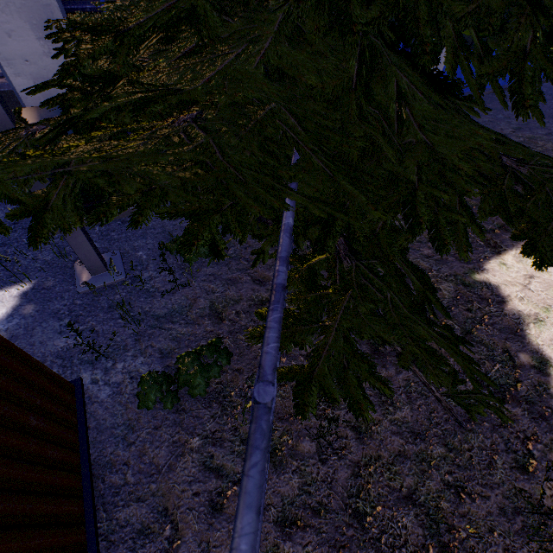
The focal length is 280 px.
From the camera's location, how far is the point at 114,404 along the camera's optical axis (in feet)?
8.31

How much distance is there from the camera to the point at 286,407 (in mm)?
2570

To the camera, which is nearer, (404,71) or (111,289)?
(404,71)

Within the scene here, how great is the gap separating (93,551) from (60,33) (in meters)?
5.20

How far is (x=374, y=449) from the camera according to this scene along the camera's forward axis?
7.78 feet

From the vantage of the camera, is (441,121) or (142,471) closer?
(441,121)

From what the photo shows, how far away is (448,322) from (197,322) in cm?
290

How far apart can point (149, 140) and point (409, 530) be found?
2962 millimetres

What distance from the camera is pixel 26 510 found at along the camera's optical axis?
1508mm

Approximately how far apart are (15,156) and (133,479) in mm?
2551

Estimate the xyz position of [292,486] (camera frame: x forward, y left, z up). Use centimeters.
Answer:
(219, -13, -166)

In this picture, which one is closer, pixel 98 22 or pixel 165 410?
pixel 98 22

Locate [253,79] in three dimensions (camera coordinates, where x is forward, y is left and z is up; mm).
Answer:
(1469, 122, 1044)

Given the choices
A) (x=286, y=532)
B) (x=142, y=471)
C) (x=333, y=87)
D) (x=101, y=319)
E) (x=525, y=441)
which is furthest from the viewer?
(x=101, y=319)

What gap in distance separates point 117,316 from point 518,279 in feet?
16.5

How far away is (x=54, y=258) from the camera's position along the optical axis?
349cm

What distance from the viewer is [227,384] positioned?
8.81 ft

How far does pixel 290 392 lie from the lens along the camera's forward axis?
8.72ft

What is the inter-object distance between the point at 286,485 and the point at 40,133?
3.28m

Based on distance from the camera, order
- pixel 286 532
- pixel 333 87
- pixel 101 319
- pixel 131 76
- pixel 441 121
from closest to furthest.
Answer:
pixel 333 87
pixel 131 76
pixel 441 121
pixel 286 532
pixel 101 319

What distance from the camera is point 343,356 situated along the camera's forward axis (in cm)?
120

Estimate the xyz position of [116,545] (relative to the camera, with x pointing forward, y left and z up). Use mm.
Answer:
(1938, 1124, -1887)

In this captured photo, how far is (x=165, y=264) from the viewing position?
3.51 m
